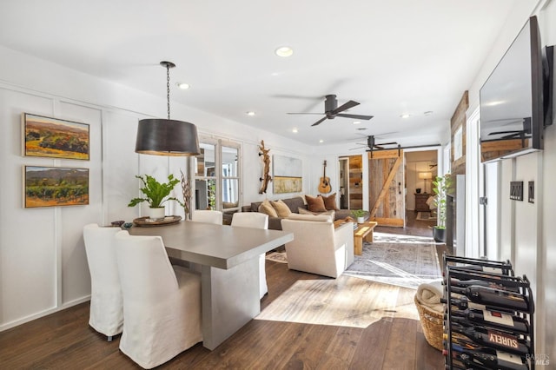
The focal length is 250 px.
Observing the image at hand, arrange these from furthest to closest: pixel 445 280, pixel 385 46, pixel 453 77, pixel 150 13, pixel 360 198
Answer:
pixel 360 198 → pixel 453 77 → pixel 385 46 → pixel 150 13 → pixel 445 280

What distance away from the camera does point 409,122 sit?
5.19 metres

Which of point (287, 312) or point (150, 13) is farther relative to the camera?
point (287, 312)

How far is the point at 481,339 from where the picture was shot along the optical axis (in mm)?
1090

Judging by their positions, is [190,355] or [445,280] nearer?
[445,280]

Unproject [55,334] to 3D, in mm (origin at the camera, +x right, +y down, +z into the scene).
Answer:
(-1943, 1307, 2172)

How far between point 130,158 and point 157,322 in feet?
7.28

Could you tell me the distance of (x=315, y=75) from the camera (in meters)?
2.88

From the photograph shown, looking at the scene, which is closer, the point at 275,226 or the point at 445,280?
the point at 445,280

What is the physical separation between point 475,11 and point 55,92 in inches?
151

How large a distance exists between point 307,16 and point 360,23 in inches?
16.9

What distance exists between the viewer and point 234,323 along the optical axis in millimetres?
2148

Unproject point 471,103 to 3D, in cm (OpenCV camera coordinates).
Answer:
(241, -101, 310)

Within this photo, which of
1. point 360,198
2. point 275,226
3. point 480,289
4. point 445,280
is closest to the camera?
point 480,289

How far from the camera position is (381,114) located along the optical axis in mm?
4574

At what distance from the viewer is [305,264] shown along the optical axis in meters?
3.47

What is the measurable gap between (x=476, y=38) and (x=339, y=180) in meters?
5.98

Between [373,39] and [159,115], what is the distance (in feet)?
9.58

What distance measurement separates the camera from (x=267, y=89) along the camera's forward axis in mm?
3281

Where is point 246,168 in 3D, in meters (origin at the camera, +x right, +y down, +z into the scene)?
(-0.67, -0.34, 5.26)

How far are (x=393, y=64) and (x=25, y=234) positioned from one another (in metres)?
4.03

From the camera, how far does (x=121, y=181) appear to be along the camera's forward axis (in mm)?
3100

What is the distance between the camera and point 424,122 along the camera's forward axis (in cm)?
530
